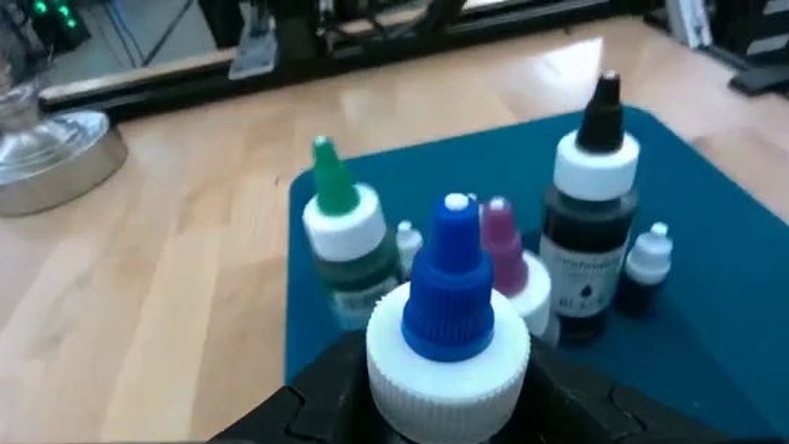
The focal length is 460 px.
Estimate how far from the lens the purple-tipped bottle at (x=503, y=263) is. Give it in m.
0.116 m

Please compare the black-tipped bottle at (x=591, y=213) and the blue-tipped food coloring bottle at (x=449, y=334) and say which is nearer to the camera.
the blue-tipped food coloring bottle

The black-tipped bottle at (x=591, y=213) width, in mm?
30 mm

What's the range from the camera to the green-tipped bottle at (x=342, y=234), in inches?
6.0 in

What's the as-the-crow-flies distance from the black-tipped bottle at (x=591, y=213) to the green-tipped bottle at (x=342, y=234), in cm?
8.7 cm

